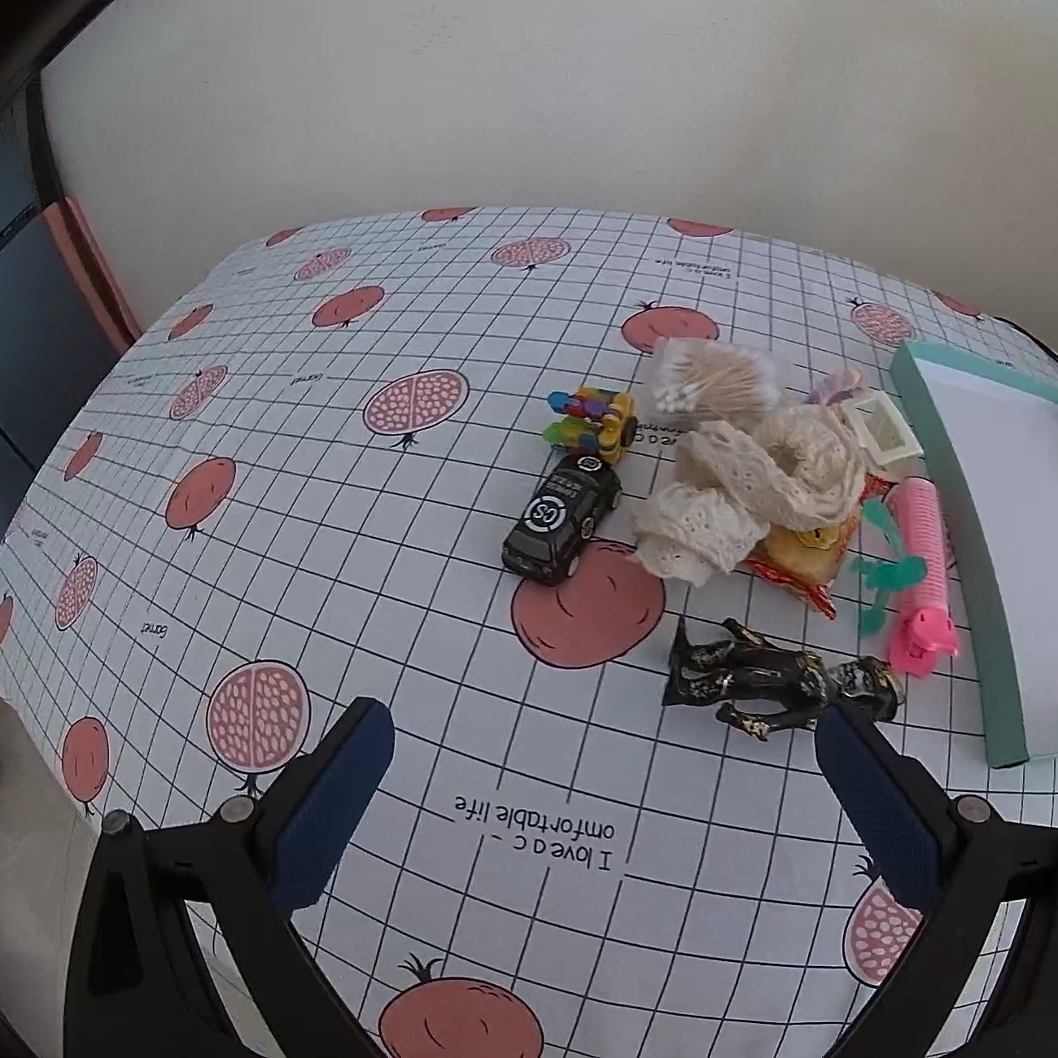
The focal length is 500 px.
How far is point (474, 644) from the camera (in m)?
0.22
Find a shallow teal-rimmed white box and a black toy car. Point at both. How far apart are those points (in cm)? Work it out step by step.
Shallow teal-rimmed white box: pixel (981, 589), depth ≈ 20.9 cm
Black toy car: pixel (570, 504), depth ≈ 22.3 cm
Offset in the image plane ≈ 21.9 cm
Depth offset = 22.3 - 20.9 = 1.4 cm
Straight-line distance = sqrt(offset in the image plane^2 + depth offset^2) = sqrt(21.9^2 + 1.4^2) = 21.9 cm
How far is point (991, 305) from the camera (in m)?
0.42
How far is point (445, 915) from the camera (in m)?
0.16
